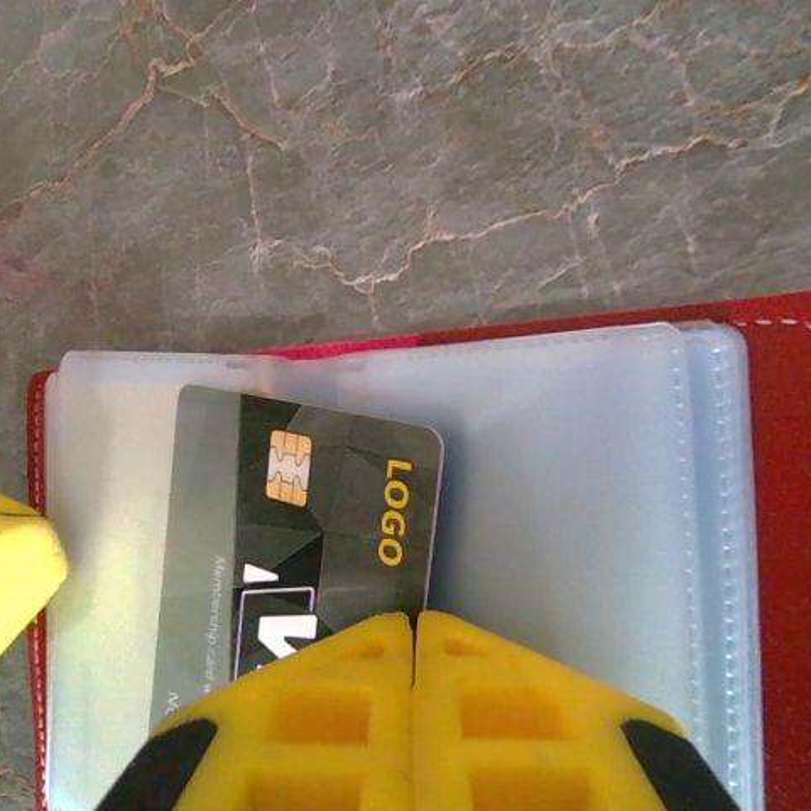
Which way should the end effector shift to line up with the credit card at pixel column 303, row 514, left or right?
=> Left.
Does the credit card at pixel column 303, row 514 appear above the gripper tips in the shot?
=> Yes.
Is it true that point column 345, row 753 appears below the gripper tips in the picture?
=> Yes.
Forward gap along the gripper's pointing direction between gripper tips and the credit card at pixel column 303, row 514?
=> About 1.5 centimeters.
